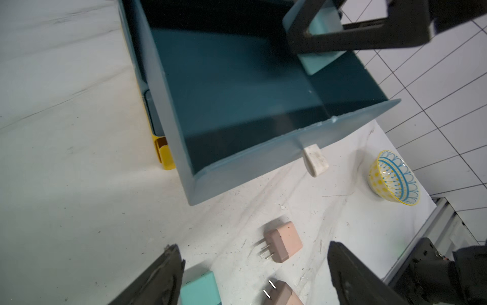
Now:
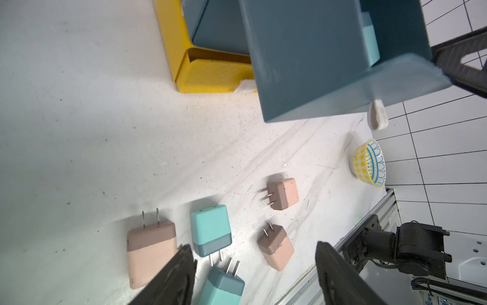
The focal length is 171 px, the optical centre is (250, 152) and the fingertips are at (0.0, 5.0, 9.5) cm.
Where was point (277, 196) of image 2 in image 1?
[274, 246]
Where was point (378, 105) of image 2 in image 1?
[310, 151]
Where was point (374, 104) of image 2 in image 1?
[305, 152]
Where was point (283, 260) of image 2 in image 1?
out of view
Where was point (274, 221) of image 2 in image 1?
[279, 276]
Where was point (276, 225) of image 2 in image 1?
[280, 281]
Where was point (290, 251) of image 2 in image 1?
out of view
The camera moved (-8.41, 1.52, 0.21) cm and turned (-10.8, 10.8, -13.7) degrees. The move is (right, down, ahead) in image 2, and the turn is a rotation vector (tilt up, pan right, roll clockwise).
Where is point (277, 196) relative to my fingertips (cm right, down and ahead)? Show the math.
In image 1: (274, 246)
Lens distortion: small
Corrected for the turn = (274, 246) rotated by (10.8, -10.8, 13.7) degrees = (224, 207)
Parallax in x = 224 - 277 = -53 px
Pixels from centre = 224 - 250 = -26 px
Depth = (focal length * move right - pixels from centre * move ahead) / parallax = (171 * (-8.41) - (-26) * 0.21) / (-53) = (-1438.11 - (-5.46)) / (-53) = -1432.65 / (-53) = 27.0 cm
Right of the camera ~ 4.3 cm
Down from the camera ~ 6.4 cm
Offset = (right, down, depth) - fingertips = (4.3, 6.4, 27.0) - (0.0, 5.0, 9.5) = (4.3, 1.4, 17.5) cm
Would the fingertips close on that exact spot? no
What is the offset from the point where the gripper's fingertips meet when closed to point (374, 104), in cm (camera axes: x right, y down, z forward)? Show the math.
In image 1: (305, 152)
Lens distortion: small
Corrected for the turn = (305, 152) rotated by (10.8, -10.8, 13.7) degrees = (274, 129)
Parallax in x = 274 - 374 = -100 px
Pixels from centre = 274 - 250 = 24 px
Depth = (focal length * move right - pixels from centre * move ahead) / parallax = (171 * (-8.41) - 24 * 0.21) / (-100) = (-1438.11 - 5.04) / (-100) = -1443.15 / (-100) = 14.4 cm
Right of the camera ~ 10.4 cm
Down from the camera ~ -3.8 cm
Offset = (right, down, depth) - fingertips = (10.4, -3.8, 14.4) - (0.0, 5.0, 9.5) = (10.4, -8.8, 4.9) cm
Would the fingertips close on that exact spot? no
